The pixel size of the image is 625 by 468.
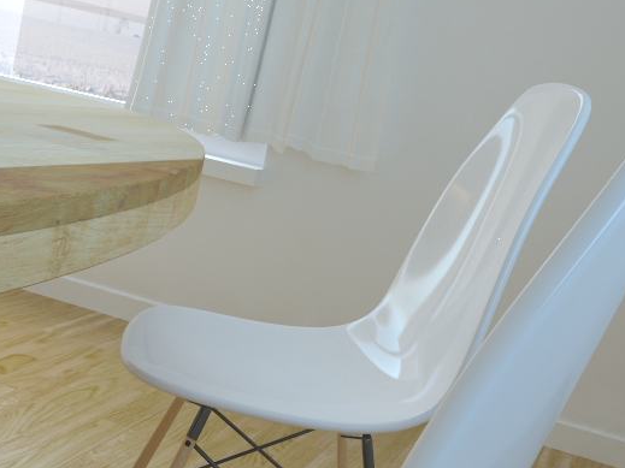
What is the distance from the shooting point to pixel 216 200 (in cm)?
312

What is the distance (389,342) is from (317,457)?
3.19 ft

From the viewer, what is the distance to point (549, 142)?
1.33 meters

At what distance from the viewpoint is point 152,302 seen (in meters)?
3.20

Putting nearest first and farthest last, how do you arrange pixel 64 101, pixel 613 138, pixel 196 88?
1. pixel 64 101
2. pixel 613 138
3. pixel 196 88

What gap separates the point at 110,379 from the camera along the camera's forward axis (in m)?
2.66

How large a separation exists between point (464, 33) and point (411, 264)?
4.68ft

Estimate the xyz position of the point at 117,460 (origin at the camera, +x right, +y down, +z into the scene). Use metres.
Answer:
(-0.40, 0.46, 2.18)

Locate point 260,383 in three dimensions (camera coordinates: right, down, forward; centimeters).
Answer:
(-7, 19, 139)

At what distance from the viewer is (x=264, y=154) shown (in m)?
3.13

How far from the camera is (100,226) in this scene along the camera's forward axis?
88cm

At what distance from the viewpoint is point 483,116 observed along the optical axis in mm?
2860

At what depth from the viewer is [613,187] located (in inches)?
15.9

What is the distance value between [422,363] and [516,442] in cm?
96

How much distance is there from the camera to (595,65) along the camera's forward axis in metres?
2.76

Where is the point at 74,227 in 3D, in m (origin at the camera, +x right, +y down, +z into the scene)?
(-0.19, 0.00, 0.83)

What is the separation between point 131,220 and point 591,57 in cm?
206

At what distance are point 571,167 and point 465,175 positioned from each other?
4.44 ft

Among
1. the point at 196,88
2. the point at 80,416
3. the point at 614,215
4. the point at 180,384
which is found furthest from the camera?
the point at 196,88

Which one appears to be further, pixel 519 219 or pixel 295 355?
pixel 295 355

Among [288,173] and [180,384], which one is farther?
[288,173]

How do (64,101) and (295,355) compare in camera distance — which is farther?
(64,101)

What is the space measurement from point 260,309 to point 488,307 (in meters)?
1.93
